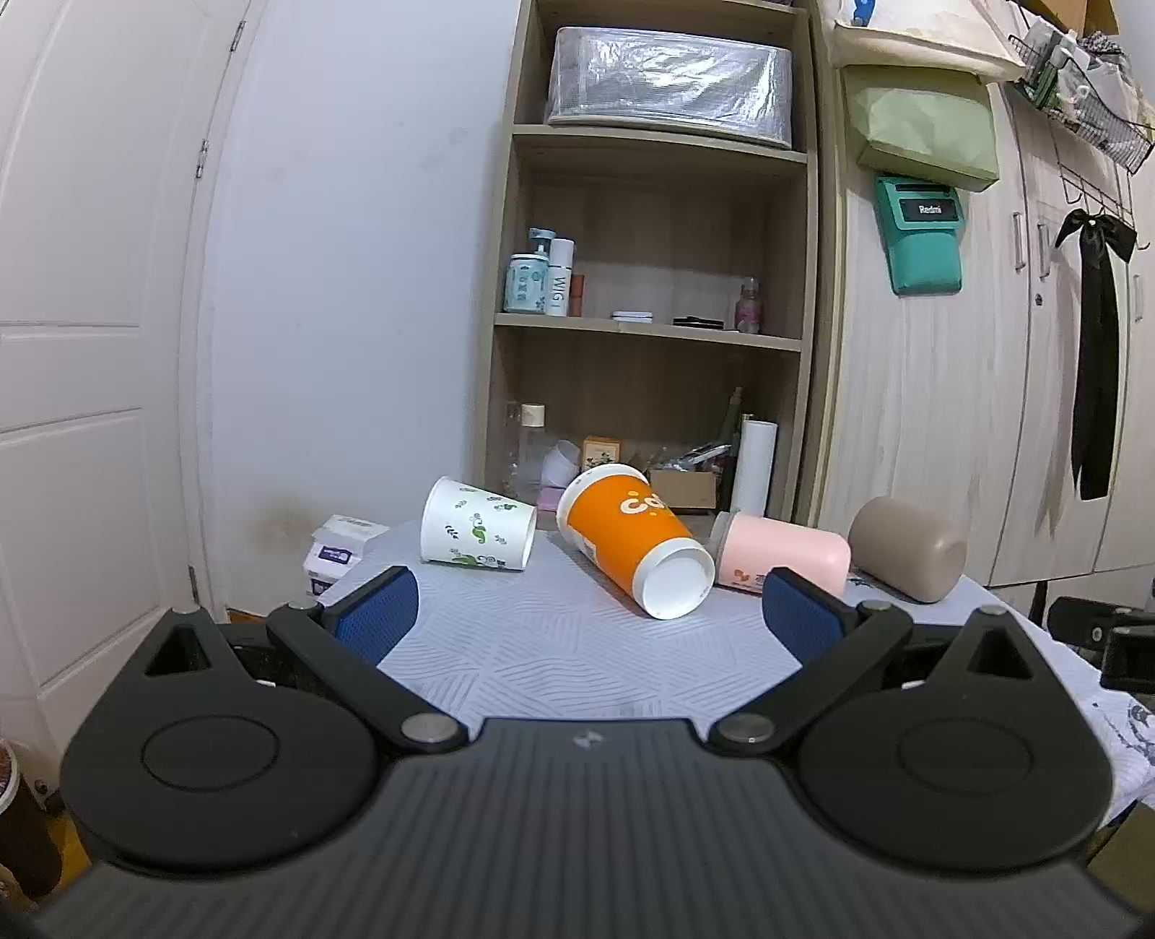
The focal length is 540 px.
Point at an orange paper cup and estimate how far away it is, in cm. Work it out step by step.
Location: (629, 539)
Edges: (604, 575), (669, 510)
Size in pixels = sqrt((669 - 604)**2 + (575 - 510)**2) = 92 px
True size ~ 6.8 cm
Distance = focal length * true size / size in pixels = 540 * 6.8 / 92 = 39.9 cm
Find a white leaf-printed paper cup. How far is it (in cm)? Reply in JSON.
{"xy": [477, 533], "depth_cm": 39.9}
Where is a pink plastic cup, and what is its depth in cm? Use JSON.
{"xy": [784, 553], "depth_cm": 39.5}
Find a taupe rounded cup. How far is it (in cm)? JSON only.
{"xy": [910, 547], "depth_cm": 40.1}
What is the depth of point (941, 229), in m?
0.604
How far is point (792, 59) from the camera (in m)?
0.692
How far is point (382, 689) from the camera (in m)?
0.069
